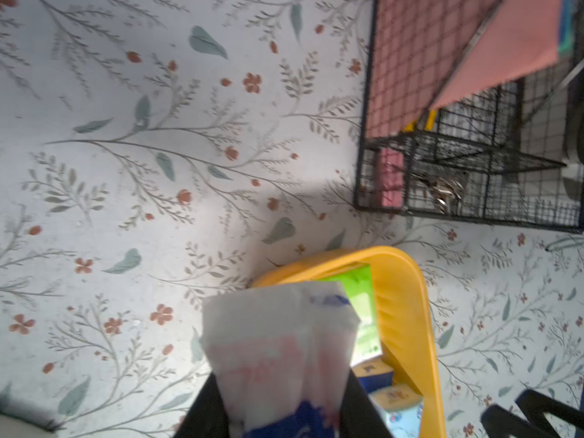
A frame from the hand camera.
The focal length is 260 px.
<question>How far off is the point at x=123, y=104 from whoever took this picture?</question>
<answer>7.5 in</answer>
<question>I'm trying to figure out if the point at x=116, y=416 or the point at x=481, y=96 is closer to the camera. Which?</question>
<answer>the point at x=116, y=416</answer>
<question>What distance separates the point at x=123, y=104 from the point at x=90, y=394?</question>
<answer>8.4 in</answer>
